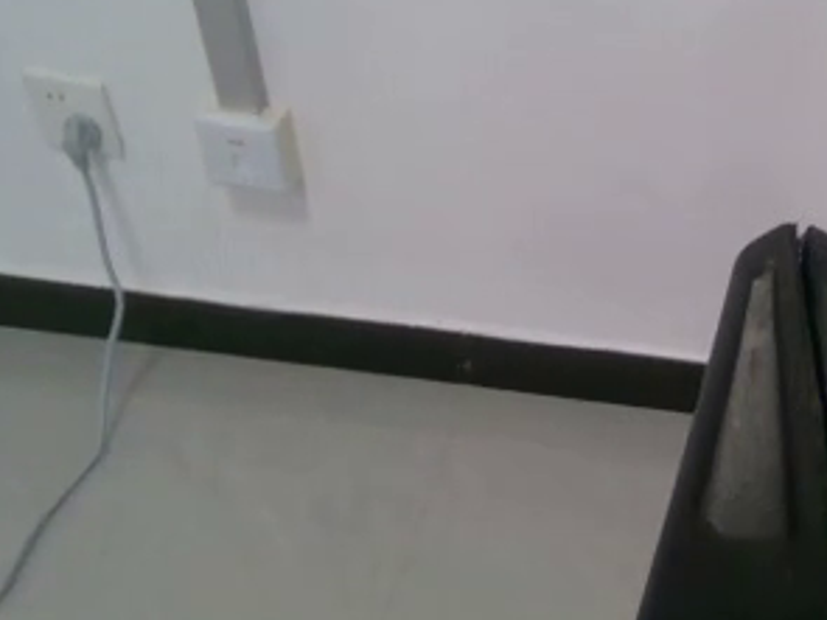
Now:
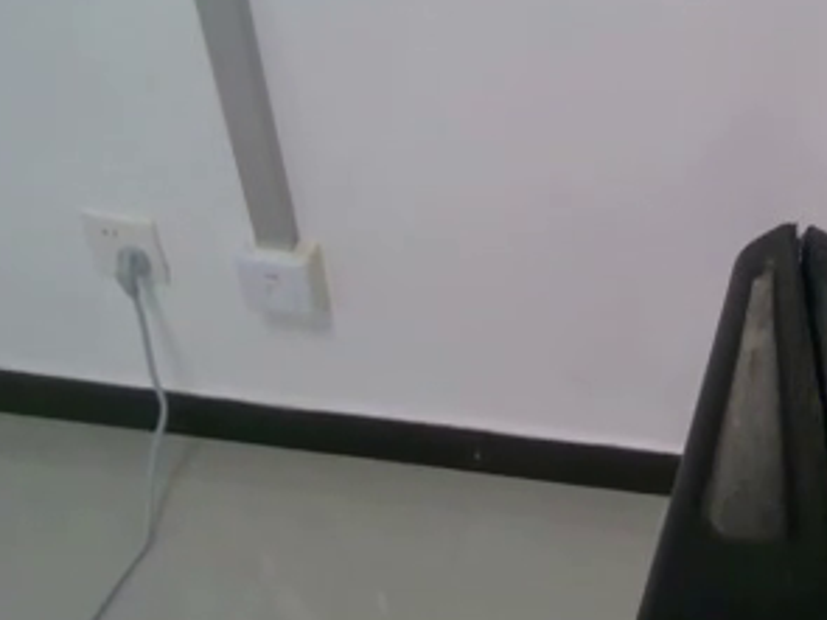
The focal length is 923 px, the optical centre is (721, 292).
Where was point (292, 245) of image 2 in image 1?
[260, 109]
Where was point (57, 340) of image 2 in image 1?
[2, 231]
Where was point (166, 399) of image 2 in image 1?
[124, 300]
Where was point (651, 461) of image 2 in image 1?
[657, 369]
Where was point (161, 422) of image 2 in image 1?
[115, 327]
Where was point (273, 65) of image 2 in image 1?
out of view
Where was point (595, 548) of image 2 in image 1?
[598, 463]
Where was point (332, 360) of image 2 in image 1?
[305, 251]
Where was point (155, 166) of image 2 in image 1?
[104, 13]
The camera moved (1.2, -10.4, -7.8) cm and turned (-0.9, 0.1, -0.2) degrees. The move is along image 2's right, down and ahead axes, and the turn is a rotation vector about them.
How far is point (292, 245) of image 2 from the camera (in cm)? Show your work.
Match in image 1: (260, 109)
Lens distortion: small
Corrected for the turn = (260, 109) rotated by (0.9, -0.1, 0.2) degrees = (257, 92)
Disparity in y = 92 - 245 = -153 px
Pixels from centre = 92 - 292 = -200 px
Depth = (focal length * move down - pixels from centre * move ahead) / disparity = (923 * (-10.4) - (-200) * (-7.8)) / (-153) = (-9599.2 - 1560) / (-153) = -11159.2 / (-153) = 72.9 cm
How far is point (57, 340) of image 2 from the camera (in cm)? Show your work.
Match in image 1: (2, 231)
Lens distortion: small
Corrected for the turn = (2, 231) rotated by (0.9, -0.1, 0.2) degrees = (-1, 214)
Disparity in y = 214 - 340 = -126 px
Pixels from centre = 214 - 292 = -78 px
Depth = (focal length * move down - pixels from centre * move ahead) / disparity = (923 * (-10.4) - (-78) * (-7.8)) / (-126) = (-9599.2 - 608.4) / (-126) = -10207.6 / (-126) = 81.0 cm
